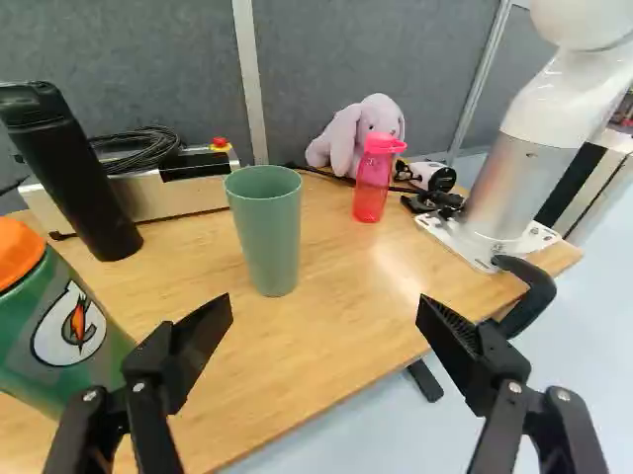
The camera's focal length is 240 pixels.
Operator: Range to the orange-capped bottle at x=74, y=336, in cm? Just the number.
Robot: 15.0
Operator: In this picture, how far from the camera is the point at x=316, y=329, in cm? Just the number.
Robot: 30.9
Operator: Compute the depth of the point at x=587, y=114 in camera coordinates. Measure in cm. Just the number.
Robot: 30.4
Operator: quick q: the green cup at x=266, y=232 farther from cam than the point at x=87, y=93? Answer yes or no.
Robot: No.
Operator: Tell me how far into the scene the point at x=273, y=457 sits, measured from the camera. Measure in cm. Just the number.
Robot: 68.2
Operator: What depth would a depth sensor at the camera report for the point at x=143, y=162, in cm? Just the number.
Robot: 40.7
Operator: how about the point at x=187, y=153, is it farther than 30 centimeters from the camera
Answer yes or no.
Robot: Yes.
